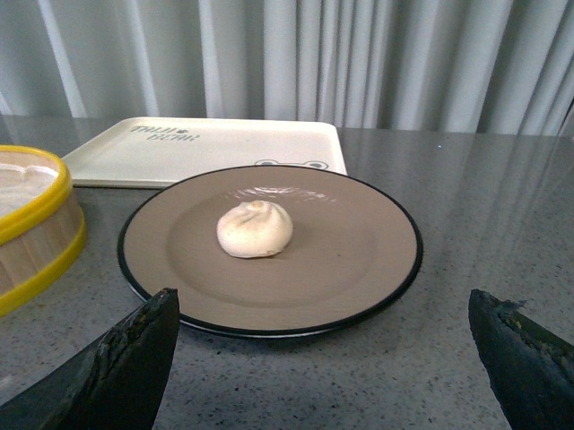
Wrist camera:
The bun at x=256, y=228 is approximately 0.059 metres in width.
